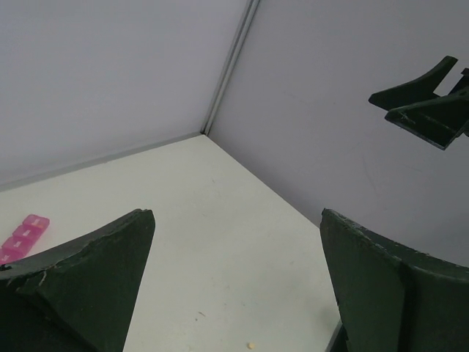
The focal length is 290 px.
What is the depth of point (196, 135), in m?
1.058
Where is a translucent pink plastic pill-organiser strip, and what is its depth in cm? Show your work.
Position in the image: (28, 232)
Edge pixels: (13, 232), (31, 247)
Size in the image = √((31 − 13)² + (247 − 232)²) = 23 px
Real size ≈ 4.3 cm
Depth = focal length × real size / size in the image = 290 × 4.3 / 23 = 54.2 cm
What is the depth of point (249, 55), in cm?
91.3
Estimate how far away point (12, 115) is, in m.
0.547
